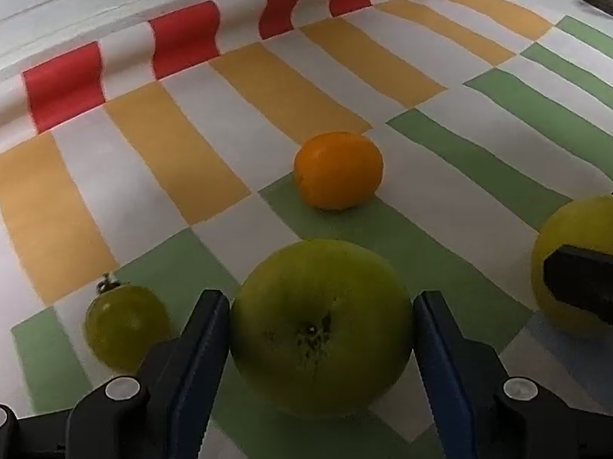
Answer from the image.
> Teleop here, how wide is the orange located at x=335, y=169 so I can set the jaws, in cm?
3.6 cm
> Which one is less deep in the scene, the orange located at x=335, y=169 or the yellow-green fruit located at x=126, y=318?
the yellow-green fruit
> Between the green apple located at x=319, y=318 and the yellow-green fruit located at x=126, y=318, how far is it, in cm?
6.3 cm
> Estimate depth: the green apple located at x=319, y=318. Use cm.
10.7 cm
